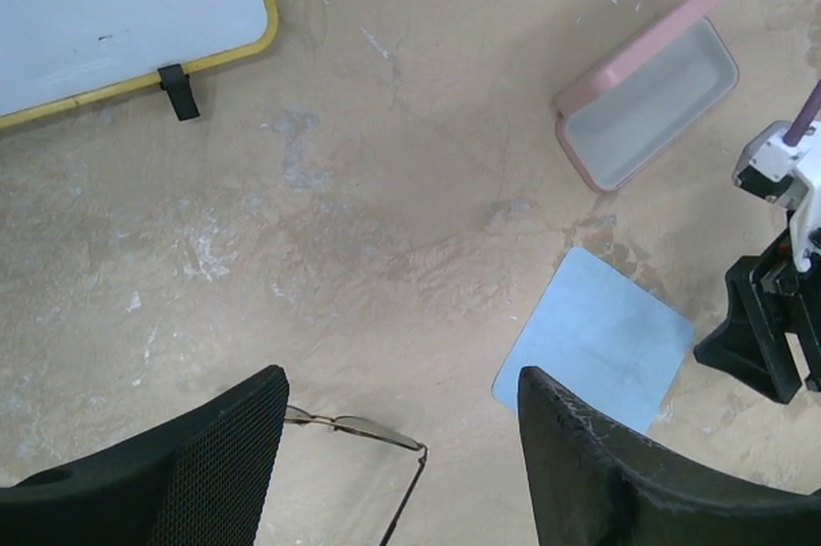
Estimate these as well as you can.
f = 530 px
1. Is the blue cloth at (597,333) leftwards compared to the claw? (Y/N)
N
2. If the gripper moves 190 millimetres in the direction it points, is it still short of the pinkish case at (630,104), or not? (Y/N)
Y
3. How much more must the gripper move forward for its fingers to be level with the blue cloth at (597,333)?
Approx. 17.5 centimetres.
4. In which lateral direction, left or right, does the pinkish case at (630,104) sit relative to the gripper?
For the pinkish case at (630,104), it's right.
